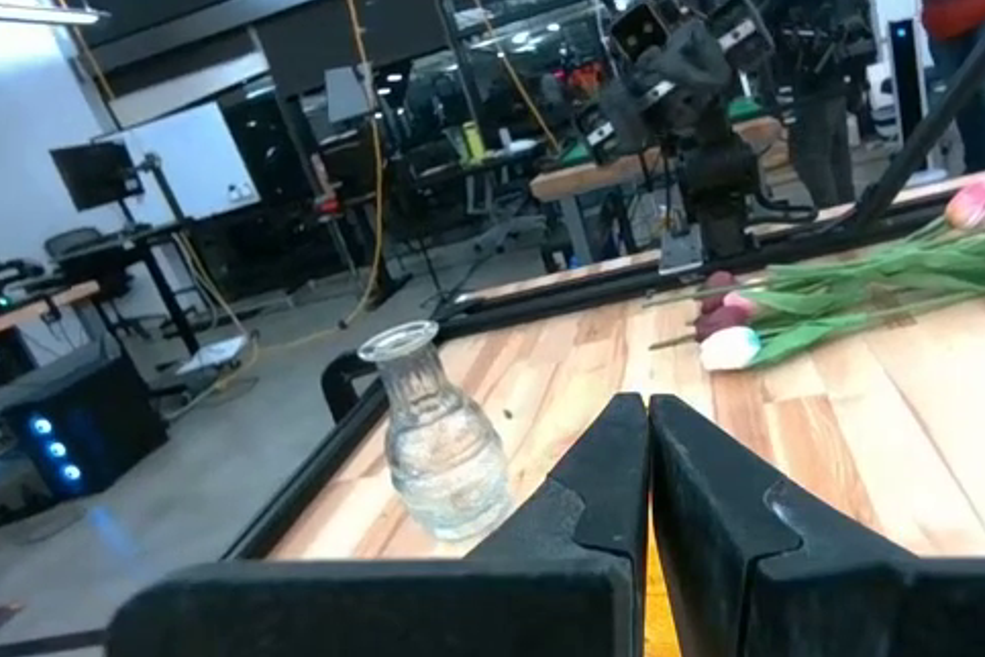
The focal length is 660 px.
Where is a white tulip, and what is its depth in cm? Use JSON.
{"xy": [729, 349], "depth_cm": 52.2}
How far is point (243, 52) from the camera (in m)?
4.888
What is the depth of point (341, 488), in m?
0.532
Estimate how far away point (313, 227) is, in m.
5.122
